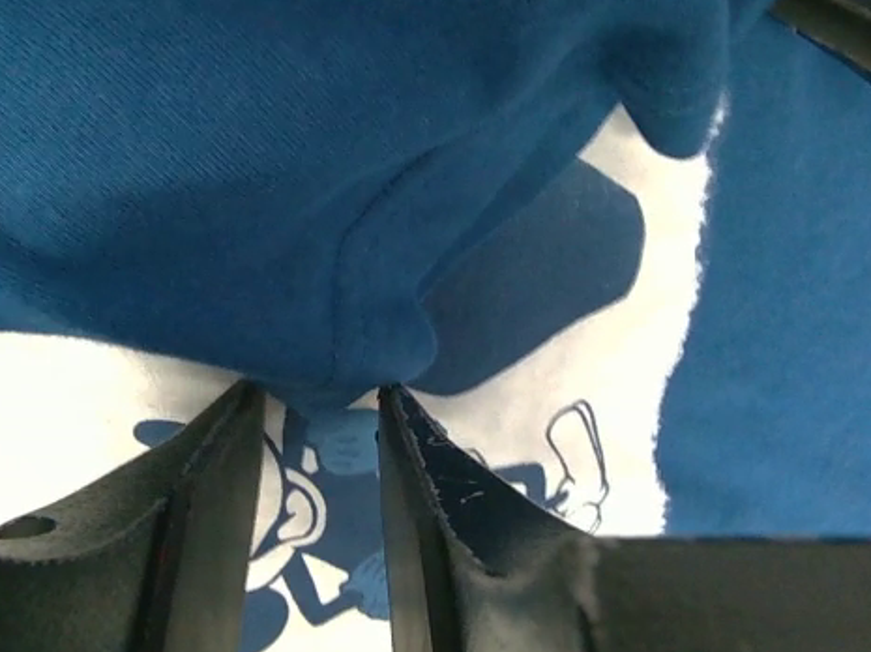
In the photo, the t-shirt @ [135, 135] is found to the left of the gripper.
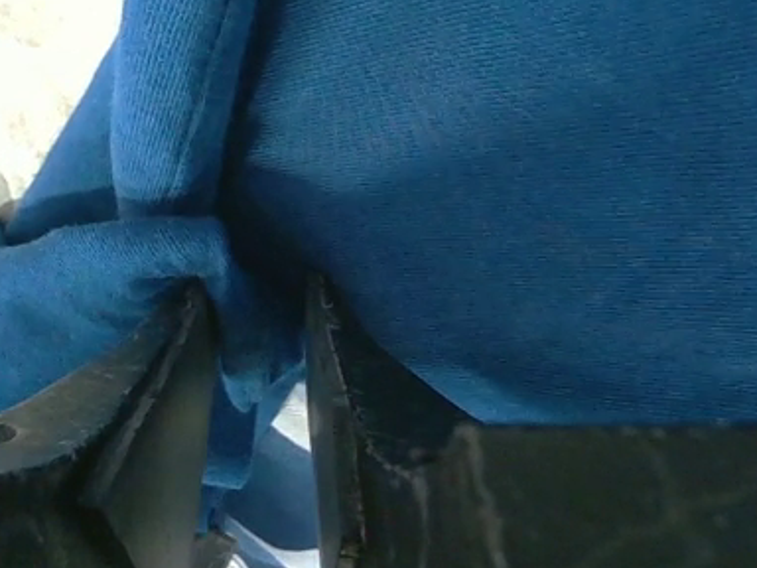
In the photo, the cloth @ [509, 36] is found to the right of the gripper.
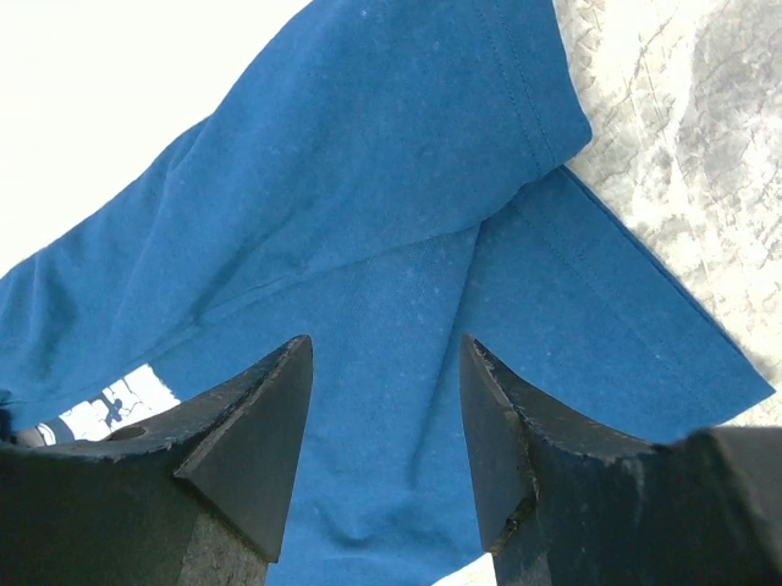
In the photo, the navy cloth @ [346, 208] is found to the left of the gripper.
